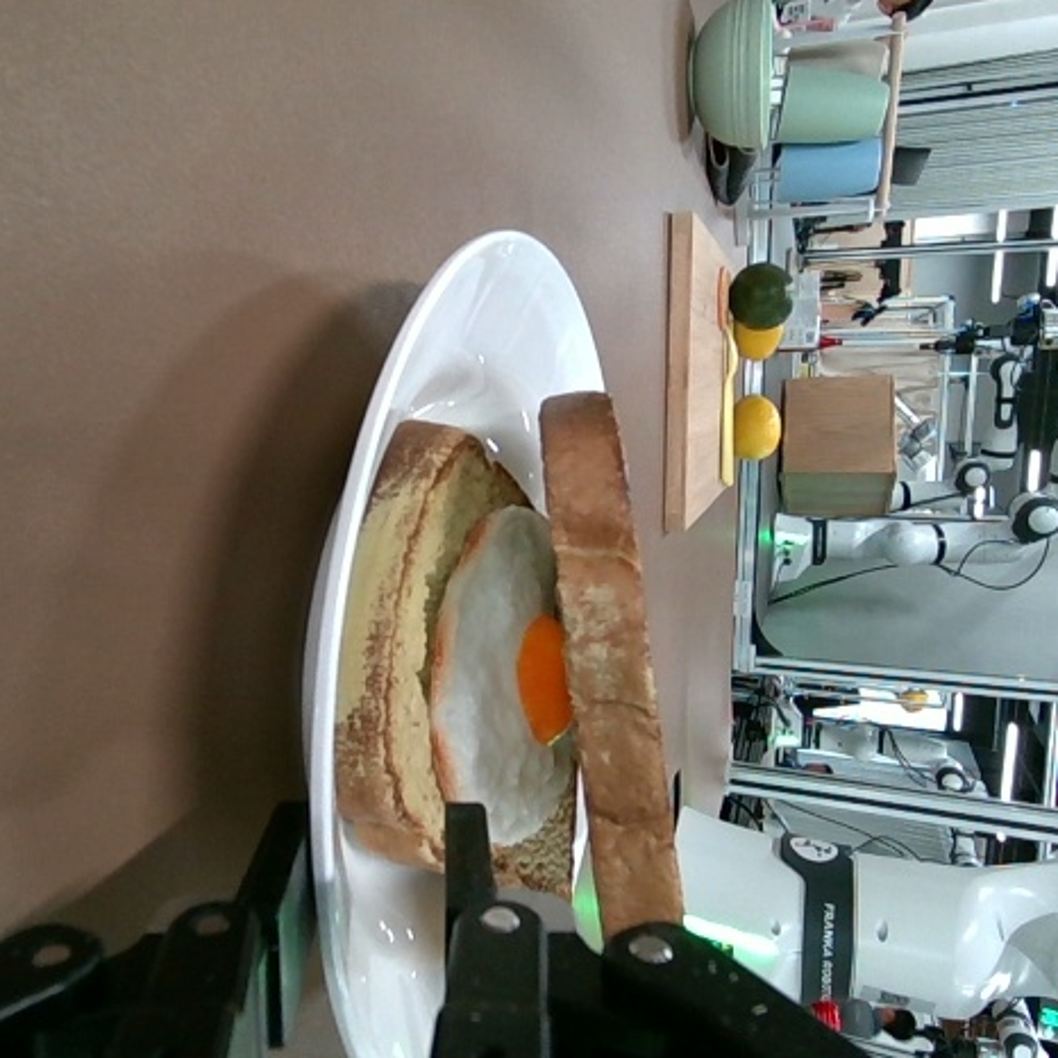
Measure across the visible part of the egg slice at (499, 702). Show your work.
Physical size ≈ 7.8 cm
Endpoints: (486, 516), (510, 844)
Size in the image = sqrt((510 - 486)^2 + (844 - 516)^2) = 329 px
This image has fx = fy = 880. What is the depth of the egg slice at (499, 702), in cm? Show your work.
Depth = focal length * physical size / size in the image = 880 * 7.8 / 329 = 20.9 cm
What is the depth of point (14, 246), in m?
0.117
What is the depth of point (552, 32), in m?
0.346
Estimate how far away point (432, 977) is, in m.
0.210
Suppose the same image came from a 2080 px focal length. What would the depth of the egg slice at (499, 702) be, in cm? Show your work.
Depth = focal length * physical size / size in the image = 2080 * 7.8 / 329 = 49.3 cm
